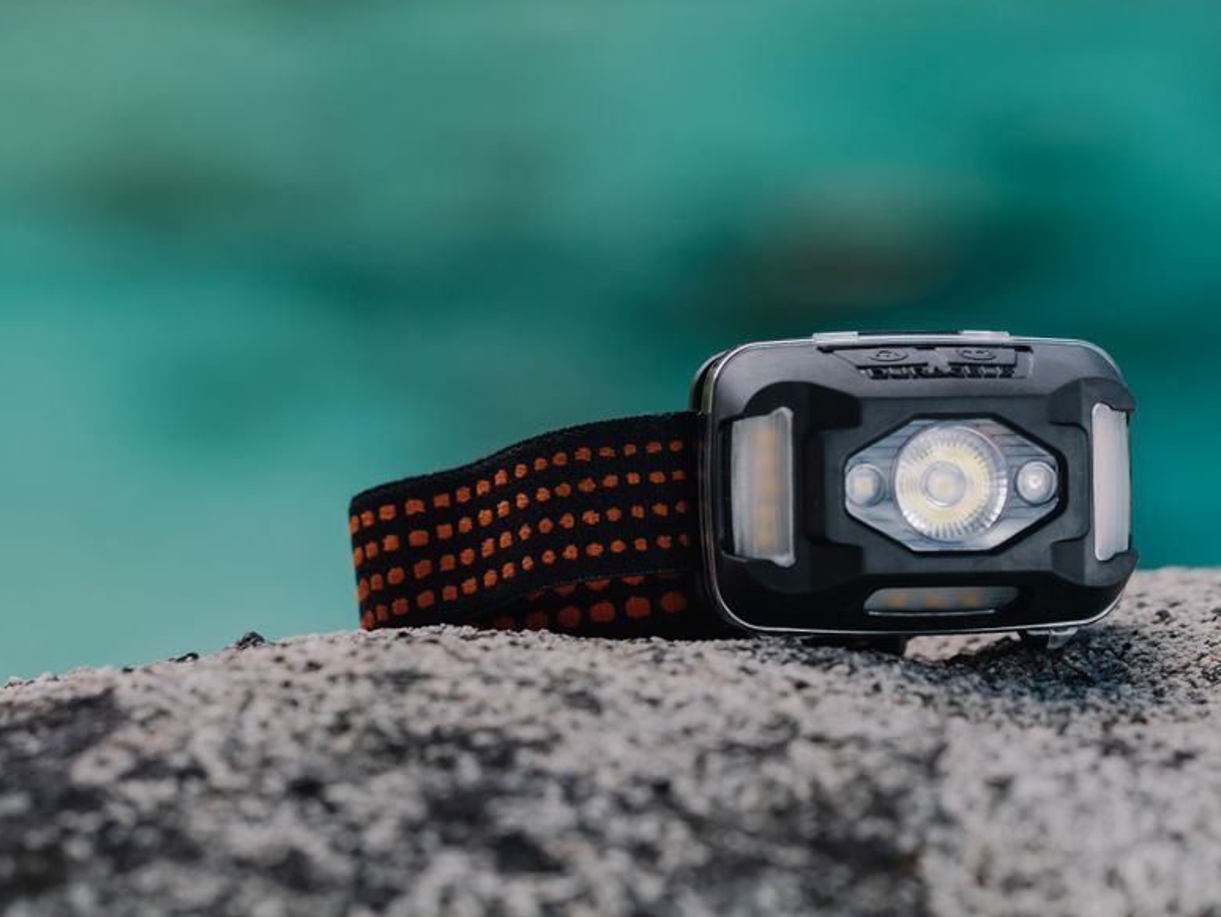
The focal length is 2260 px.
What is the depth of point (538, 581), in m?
0.35
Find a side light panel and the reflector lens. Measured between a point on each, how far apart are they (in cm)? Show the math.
Side light panel: pixel (1109, 482), depth ≈ 33.8 cm
Reflector lens: pixel (762, 486), depth ≈ 32.9 cm
Offset across the image ≈ 5.2 cm
Depth offset = 33.8 - 32.9 = 0.9 cm
Total distance = sqrt(offset across the image^2 + depth offset^2) = sqrt(5.2^2 + 0.9^2) = 5.3 cm
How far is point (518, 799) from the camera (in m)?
0.27
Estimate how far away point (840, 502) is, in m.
0.33
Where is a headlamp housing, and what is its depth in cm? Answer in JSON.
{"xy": [912, 485], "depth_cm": 33.0}
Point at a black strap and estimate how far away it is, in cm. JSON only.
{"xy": [541, 534], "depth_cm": 35.1}
